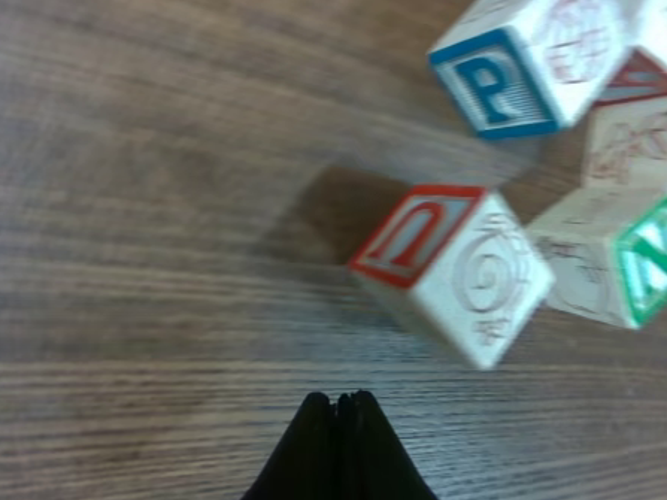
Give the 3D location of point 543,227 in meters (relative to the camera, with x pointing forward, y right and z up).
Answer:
(0.143, 0.063, 0.007)

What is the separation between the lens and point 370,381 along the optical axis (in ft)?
0.43

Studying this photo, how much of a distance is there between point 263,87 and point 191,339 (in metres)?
0.06

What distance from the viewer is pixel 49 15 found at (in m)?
0.09

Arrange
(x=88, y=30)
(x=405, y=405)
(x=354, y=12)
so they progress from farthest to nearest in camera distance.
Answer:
(x=405, y=405) > (x=354, y=12) > (x=88, y=30)

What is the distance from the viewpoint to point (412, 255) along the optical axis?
0.344ft

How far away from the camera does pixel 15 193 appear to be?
91 mm

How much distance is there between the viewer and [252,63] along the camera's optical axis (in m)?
0.11

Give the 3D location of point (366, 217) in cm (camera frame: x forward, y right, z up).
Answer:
(12.3, 0.8, 0.8)

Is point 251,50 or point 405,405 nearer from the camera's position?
point 251,50

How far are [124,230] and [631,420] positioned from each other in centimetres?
19.6

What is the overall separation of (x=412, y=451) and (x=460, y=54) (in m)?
0.11

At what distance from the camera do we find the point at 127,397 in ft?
0.34

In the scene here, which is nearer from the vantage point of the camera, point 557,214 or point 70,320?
point 70,320

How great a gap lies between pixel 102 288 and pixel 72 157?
0.03 meters

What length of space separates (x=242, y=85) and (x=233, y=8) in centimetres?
1.6

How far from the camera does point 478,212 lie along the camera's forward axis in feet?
0.33

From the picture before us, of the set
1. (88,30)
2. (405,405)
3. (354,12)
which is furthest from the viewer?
(405,405)

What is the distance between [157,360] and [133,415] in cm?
1.3

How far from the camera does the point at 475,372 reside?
14.7 centimetres

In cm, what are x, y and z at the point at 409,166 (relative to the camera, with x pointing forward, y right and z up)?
(12.7, 2.0, 2.2)

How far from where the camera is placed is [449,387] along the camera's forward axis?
0.470ft

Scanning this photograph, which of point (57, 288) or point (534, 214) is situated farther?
point (534, 214)
